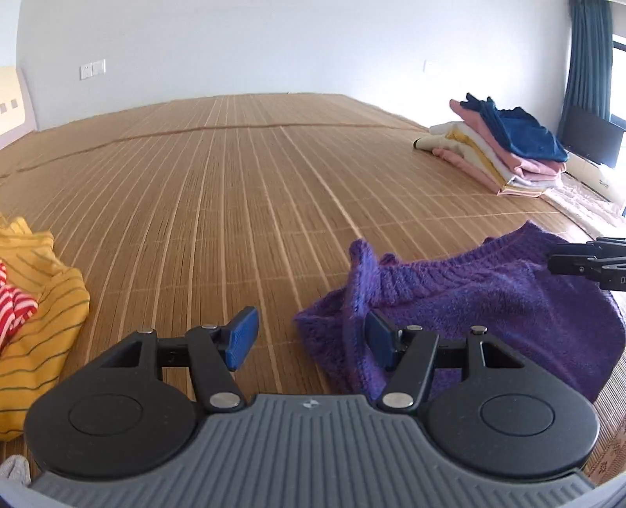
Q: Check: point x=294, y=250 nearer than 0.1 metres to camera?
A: No.
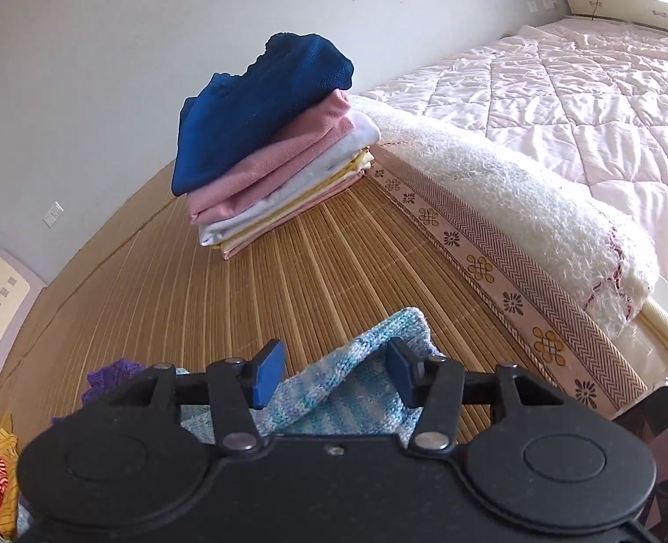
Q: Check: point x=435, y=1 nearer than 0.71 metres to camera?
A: No.
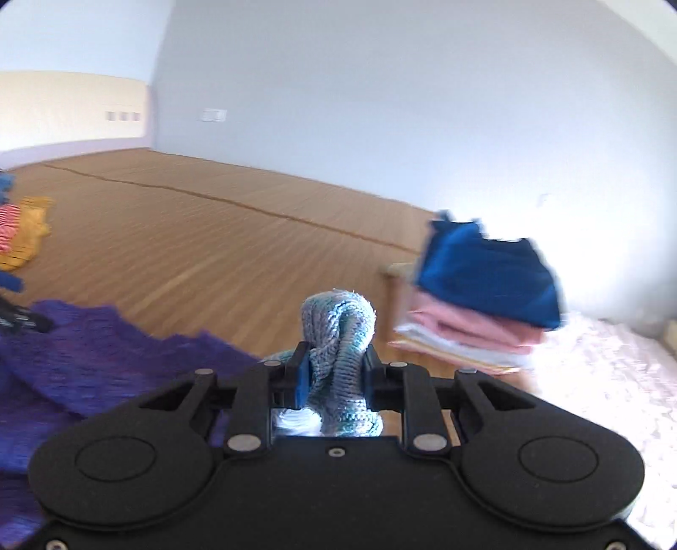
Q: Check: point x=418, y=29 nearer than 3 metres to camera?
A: Yes.
